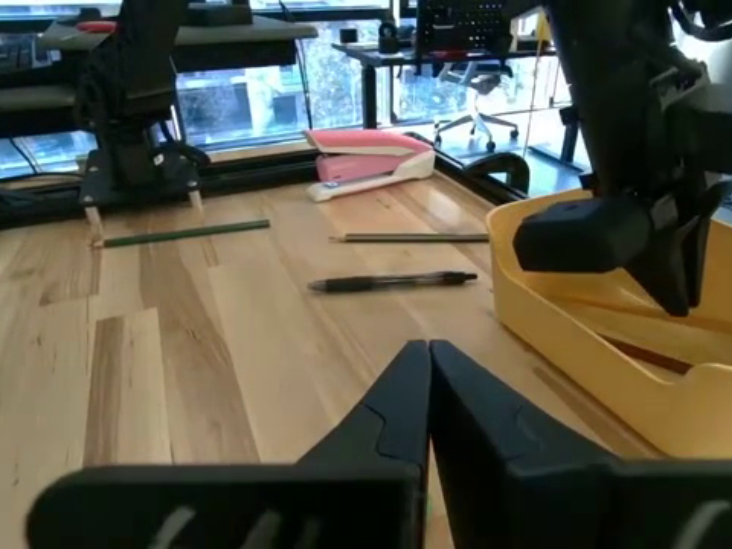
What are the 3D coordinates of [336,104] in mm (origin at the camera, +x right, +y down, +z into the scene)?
(-200, -1158, 3371)

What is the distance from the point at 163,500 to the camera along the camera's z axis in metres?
0.04

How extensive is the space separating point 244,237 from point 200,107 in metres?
3.05

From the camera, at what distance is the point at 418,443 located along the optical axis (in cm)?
6.3

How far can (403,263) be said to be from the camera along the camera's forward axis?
0.45 metres

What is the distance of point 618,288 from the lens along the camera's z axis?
392 mm

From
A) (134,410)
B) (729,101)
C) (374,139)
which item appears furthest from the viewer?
(374,139)

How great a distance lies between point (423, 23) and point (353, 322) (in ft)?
6.91

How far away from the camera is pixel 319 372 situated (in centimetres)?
32.9

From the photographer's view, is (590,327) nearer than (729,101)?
No

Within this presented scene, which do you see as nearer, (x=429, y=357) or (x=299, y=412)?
(x=429, y=357)

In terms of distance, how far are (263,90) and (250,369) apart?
3239 mm

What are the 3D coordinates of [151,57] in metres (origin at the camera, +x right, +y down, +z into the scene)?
(-0.206, -0.209, 0.480)

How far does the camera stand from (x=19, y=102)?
2.584 ft

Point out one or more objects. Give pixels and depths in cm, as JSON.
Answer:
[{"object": "yellow bin", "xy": [606, 359], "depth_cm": 27.0}]

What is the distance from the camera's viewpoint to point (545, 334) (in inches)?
12.56

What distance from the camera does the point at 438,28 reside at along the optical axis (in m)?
2.17

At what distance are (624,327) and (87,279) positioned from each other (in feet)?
1.46
